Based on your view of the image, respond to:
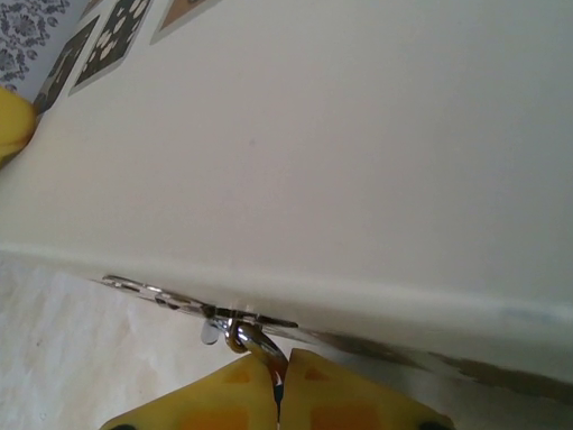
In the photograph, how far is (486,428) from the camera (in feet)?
0.319

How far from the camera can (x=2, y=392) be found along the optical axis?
274mm

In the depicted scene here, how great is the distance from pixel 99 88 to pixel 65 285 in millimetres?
212

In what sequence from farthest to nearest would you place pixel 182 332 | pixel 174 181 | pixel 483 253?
pixel 182 332 > pixel 174 181 > pixel 483 253

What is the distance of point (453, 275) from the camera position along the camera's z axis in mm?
33

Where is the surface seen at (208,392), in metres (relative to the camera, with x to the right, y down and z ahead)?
(-0.013, 0.030, 0.074)

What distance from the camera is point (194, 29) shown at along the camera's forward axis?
0.264ft

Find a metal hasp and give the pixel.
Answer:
[154, 293]

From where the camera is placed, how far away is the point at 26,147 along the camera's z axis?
137mm

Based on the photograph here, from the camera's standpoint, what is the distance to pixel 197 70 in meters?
0.072

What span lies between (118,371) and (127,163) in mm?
155

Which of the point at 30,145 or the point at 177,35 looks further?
the point at 30,145

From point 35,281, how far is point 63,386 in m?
0.126

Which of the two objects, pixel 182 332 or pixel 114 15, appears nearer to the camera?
pixel 114 15

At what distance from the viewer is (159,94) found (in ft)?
0.261

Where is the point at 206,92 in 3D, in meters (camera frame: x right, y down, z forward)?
(-0.012, -0.019, 0.067)

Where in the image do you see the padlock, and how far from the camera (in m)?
[257,338], 0.083 m

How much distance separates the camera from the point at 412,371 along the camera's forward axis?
0.113 m
